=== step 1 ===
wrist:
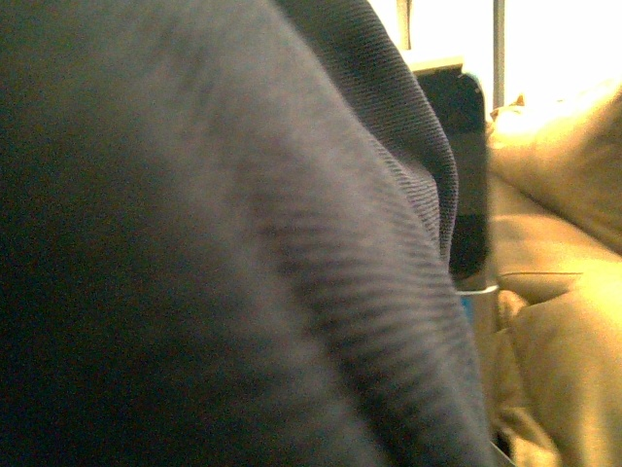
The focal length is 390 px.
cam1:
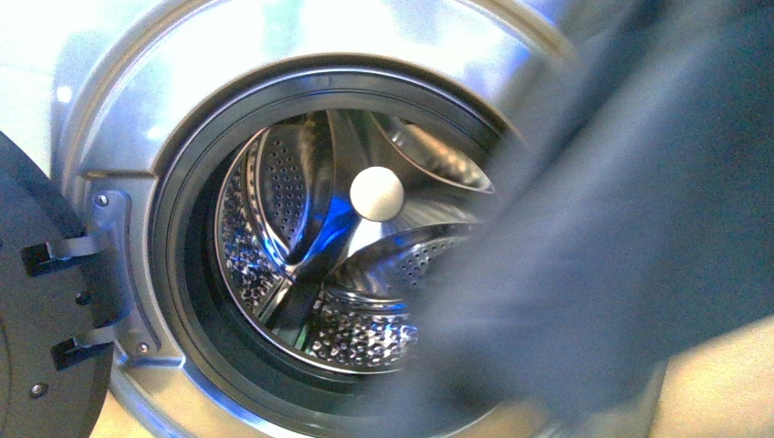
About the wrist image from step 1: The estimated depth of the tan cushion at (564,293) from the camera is thirteen inches.
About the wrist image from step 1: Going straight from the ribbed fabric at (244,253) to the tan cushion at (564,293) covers fourteen inches.
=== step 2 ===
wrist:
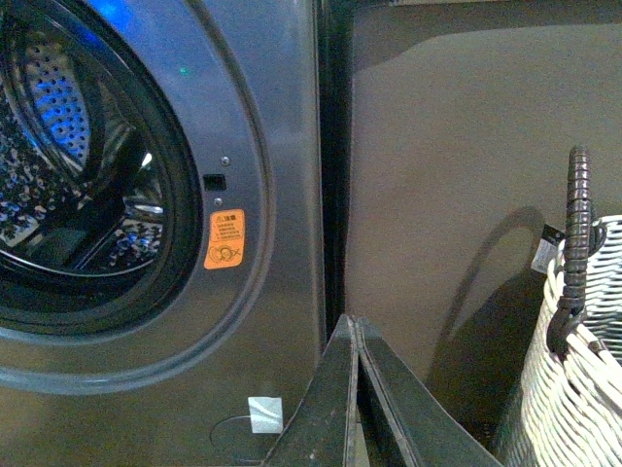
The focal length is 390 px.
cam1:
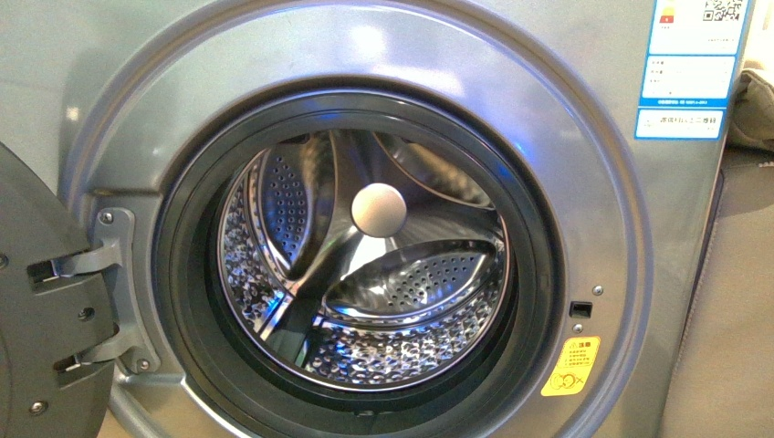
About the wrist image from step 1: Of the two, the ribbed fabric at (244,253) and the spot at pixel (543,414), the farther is the spot at pixel (543,414).
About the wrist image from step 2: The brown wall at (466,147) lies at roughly thirteen inches from the camera.
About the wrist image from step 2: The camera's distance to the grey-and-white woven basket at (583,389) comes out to eight inches.
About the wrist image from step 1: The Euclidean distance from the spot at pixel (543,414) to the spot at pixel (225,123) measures twelve inches.
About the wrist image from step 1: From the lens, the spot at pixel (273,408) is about two inches away.
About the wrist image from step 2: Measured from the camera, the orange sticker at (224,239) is fourteen inches away.
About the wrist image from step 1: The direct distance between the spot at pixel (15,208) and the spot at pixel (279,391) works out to two inches.
